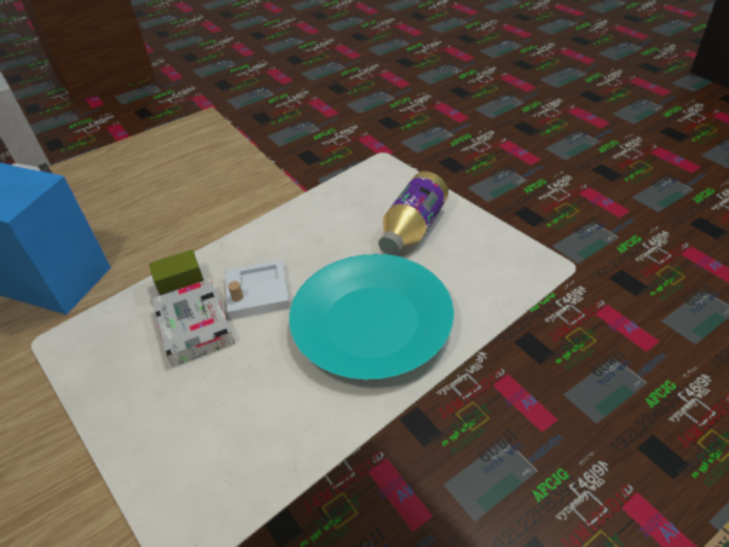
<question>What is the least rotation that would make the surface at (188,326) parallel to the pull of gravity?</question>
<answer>Around 90°.</answer>
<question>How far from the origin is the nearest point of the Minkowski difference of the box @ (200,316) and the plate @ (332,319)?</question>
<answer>Around 6.7 centimetres.</answer>
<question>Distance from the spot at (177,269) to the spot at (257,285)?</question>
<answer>Around 10.1 centimetres.</answer>
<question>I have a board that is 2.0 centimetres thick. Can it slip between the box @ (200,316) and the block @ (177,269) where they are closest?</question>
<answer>No.</answer>
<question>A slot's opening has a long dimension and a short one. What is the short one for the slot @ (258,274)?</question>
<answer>Around 2.6 centimetres.</answer>
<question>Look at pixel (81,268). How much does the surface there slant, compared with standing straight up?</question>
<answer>Around 0°.</answer>
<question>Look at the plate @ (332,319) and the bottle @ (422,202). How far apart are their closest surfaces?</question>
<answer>Around 0.6 centimetres.</answer>
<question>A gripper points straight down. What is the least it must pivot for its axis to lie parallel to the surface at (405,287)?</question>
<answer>Around 67°.</answer>
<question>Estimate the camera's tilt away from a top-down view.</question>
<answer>Around 45°.</answer>
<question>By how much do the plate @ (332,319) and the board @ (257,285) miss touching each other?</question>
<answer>Around 1.2 centimetres.</answer>
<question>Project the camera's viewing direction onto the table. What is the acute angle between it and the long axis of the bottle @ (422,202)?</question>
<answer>Around 31°.</answer>
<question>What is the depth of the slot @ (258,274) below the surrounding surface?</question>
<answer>Around 0.7 centimetres.</answer>
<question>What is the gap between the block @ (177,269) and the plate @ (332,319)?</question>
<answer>Around 12.9 centimetres.</answer>
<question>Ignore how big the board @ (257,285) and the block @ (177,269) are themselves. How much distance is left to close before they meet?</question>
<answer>Around 2.7 centimetres.</answer>
